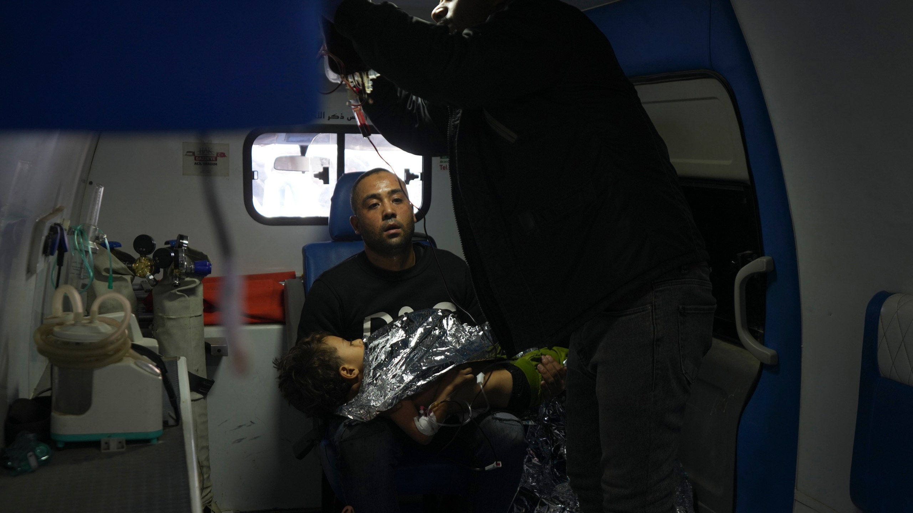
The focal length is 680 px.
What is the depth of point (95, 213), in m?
3.10
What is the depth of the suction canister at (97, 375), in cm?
142.4
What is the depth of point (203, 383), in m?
2.58
